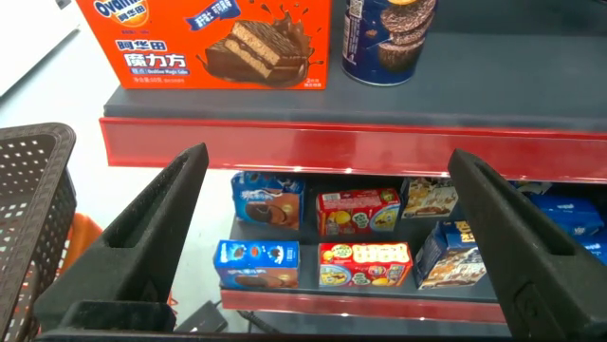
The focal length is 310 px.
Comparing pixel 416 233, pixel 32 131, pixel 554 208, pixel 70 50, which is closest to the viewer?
pixel 32 131

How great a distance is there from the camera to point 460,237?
44.1cm

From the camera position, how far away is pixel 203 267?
1.10m

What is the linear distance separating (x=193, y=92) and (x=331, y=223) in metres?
0.39

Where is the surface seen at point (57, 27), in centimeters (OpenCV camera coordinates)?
(-155.0, -92.5, 194.4)

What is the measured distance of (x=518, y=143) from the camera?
230 mm

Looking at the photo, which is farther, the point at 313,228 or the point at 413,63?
the point at 313,228

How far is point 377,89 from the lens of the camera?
25.7 cm

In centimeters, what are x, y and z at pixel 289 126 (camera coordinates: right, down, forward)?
(-1.0, -3.5, 23.3)

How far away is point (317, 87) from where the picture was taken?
0.835ft

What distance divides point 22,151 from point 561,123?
500 mm

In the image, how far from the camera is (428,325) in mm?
572

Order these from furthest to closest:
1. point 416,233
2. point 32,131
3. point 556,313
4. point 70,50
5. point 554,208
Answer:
1. point 70,50
2. point 416,233
3. point 554,208
4. point 32,131
5. point 556,313

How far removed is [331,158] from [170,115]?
13.3 centimetres

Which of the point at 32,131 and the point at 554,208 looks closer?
the point at 32,131

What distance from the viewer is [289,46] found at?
227mm

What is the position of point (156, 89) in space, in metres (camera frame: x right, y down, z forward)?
(-0.123, -0.070, 0.258)

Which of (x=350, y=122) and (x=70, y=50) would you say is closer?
(x=350, y=122)

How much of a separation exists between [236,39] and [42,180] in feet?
0.70

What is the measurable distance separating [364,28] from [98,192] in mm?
1430

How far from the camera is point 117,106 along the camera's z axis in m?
0.25

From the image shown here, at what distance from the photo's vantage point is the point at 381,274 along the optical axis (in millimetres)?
509

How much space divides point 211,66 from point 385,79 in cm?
13.9
